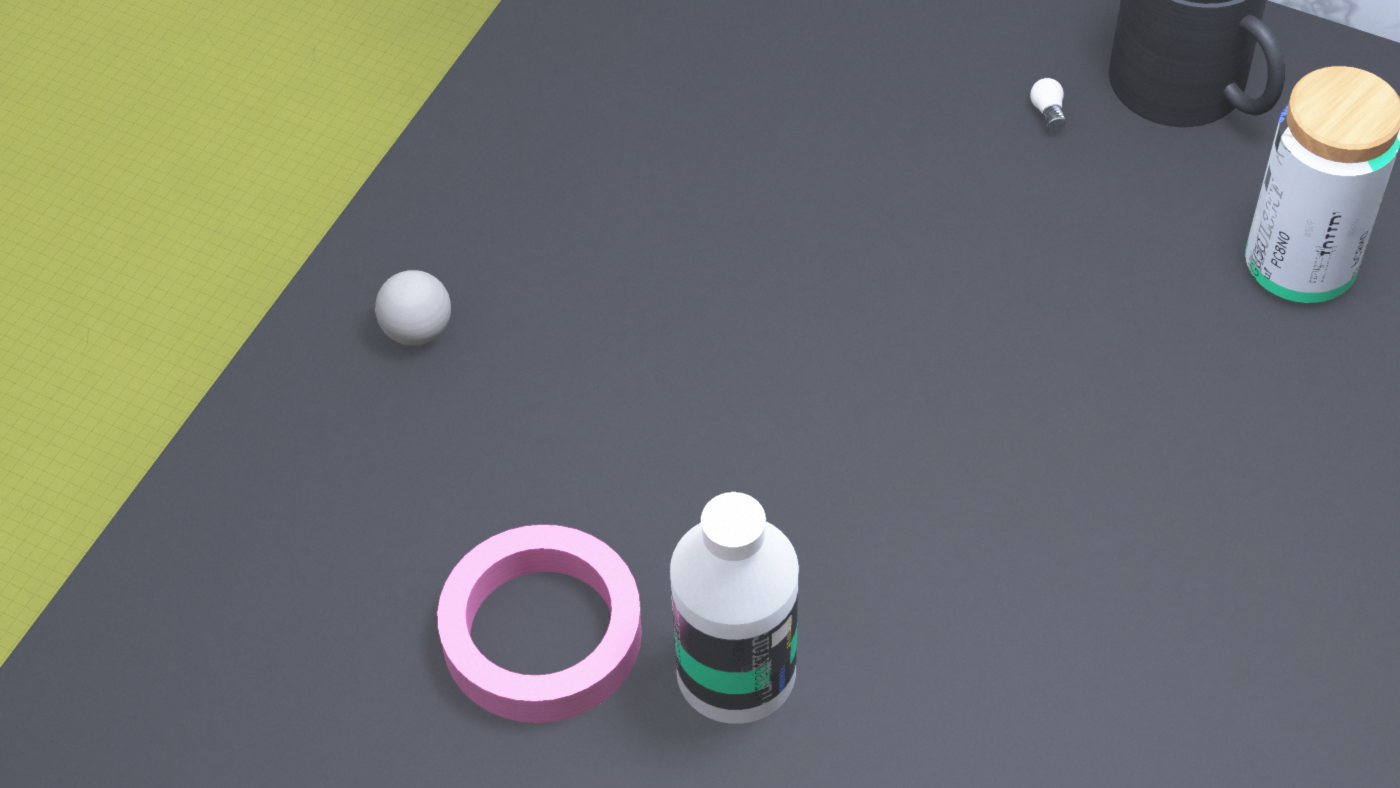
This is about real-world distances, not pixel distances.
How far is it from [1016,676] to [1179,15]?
1.333ft

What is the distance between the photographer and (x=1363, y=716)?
1.218 metres

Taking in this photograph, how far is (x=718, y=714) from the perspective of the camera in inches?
47.97

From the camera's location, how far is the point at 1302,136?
127.2 centimetres

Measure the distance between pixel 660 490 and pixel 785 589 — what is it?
177 mm

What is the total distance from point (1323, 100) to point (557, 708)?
519mm

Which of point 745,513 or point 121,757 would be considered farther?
point 121,757

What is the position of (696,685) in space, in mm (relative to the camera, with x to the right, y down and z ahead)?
(-2, 147, 1205)

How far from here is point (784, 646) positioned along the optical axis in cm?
118.1

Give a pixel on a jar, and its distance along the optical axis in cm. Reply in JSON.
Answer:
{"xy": [1324, 184], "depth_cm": 128.2}

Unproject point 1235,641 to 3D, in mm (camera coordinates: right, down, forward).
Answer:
(279, 129, 1245)

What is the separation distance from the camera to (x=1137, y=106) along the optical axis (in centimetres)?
145.2

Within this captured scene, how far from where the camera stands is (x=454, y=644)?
1.227 metres

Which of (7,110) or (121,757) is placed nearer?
(121,757)

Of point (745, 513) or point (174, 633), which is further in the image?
point (174, 633)

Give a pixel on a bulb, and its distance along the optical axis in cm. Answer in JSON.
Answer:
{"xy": [1049, 102], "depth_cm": 144.3}

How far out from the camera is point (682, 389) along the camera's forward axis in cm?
134.6

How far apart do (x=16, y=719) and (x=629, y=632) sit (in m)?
0.320

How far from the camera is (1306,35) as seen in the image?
1492 millimetres
